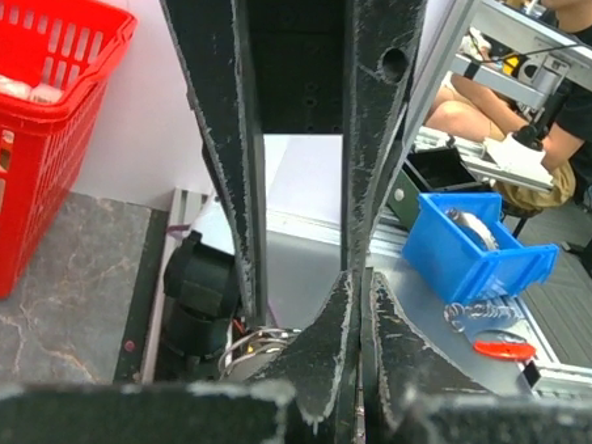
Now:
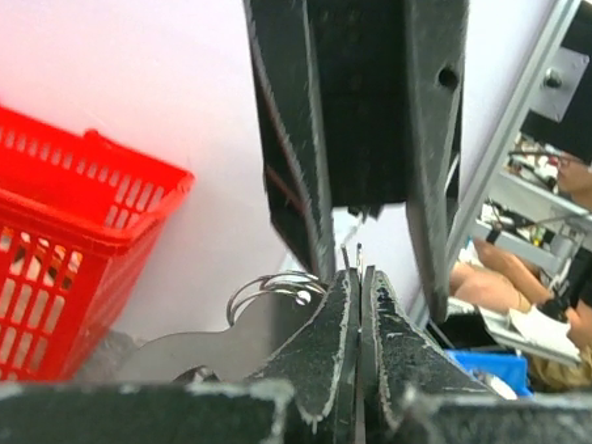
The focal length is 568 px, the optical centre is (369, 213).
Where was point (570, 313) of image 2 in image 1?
[545, 141]
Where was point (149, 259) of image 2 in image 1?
[100, 114]
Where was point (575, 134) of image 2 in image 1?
out of view
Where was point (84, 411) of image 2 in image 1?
on the gripper
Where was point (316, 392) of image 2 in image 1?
on the gripper
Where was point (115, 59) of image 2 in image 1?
out of view
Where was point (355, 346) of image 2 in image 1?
on the gripper
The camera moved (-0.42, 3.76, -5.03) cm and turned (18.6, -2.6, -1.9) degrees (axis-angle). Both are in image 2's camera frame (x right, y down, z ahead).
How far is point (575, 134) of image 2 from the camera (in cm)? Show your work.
In image 1: out of view, so can't triangulate
Depth by eye ≈ 96.3 cm
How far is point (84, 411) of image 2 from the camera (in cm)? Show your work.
In image 1: it moves with the camera, so can't triangulate
Depth by eye ≈ 3.2 cm
